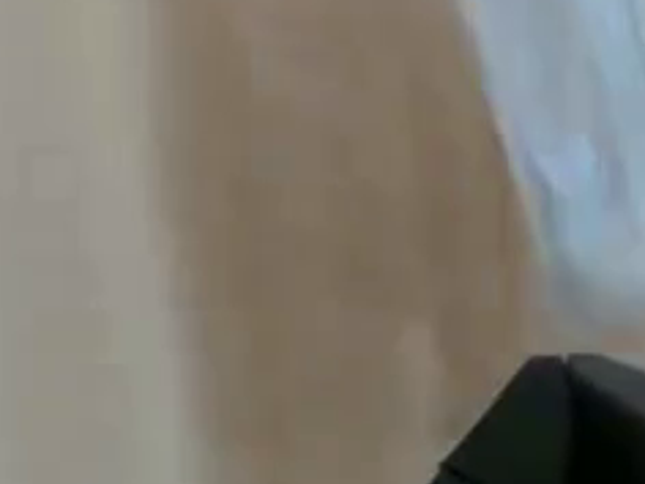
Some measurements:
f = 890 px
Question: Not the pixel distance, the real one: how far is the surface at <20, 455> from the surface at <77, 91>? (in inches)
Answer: 2.2 inches

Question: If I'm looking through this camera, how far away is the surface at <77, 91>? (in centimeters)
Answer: 13.4 centimeters

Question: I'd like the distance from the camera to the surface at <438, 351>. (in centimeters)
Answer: 12.9 centimeters

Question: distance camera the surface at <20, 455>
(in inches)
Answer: 5.6 inches

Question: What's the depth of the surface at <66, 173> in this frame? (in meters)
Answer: 0.136 meters

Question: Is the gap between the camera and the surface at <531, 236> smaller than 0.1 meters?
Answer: No

